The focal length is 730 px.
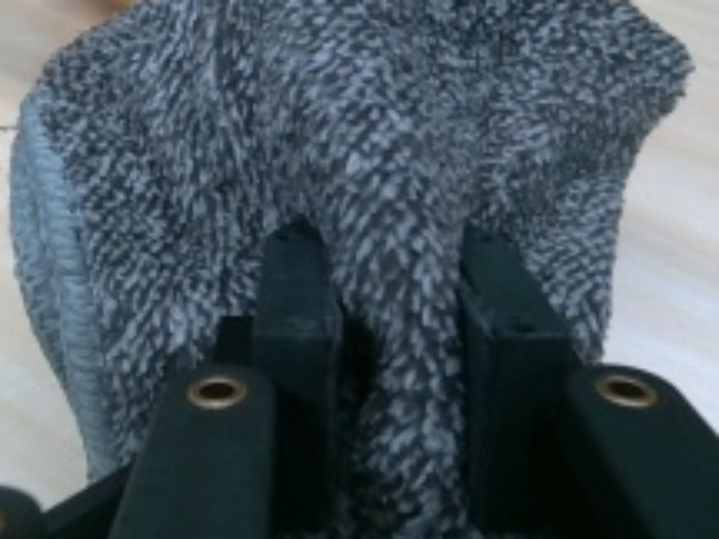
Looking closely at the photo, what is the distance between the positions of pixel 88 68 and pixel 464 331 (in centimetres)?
8.2

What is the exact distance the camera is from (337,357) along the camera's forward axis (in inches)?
3.21

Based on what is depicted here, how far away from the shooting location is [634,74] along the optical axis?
0.441ft

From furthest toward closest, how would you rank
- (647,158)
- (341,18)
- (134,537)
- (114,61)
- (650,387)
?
(647,158) → (114,61) → (341,18) → (650,387) → (134,537)

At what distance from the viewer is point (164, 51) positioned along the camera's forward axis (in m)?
0.120

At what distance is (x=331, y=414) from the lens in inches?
3.03

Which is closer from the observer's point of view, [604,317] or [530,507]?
[530,507]

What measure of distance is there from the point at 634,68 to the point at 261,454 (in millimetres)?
108

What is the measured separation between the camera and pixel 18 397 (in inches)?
7.02

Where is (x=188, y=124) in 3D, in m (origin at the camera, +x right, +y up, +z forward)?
(-0.027, 0.023, 0.111)

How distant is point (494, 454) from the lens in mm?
79

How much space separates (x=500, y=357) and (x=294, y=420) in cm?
2.2

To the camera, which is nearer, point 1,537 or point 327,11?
point 1,537

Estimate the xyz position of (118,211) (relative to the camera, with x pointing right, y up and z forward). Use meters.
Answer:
(-0.036, 0.009, 0.106)

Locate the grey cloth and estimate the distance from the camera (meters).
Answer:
(344, 144), 0.090 meters

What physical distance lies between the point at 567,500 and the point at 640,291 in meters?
0.146

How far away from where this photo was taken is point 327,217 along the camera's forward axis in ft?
0.298

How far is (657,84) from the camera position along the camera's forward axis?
13.6 cm
